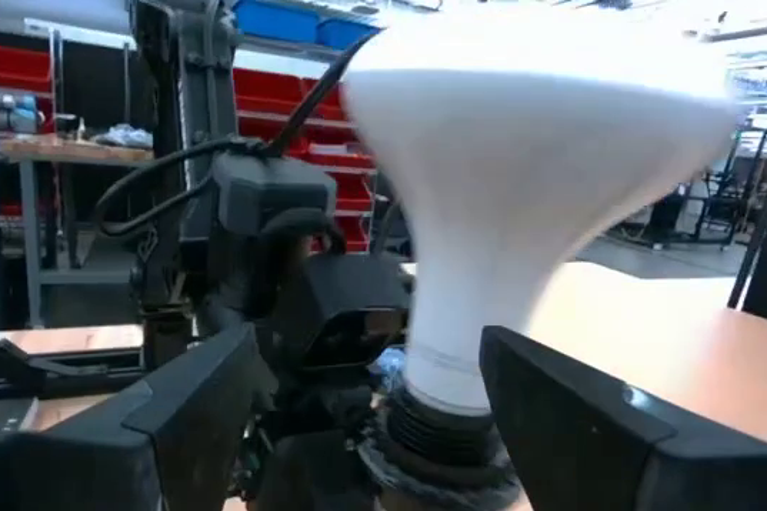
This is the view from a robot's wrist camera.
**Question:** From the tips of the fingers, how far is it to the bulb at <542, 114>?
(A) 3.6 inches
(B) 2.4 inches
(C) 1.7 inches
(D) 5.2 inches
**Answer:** (B) 2.4 inches

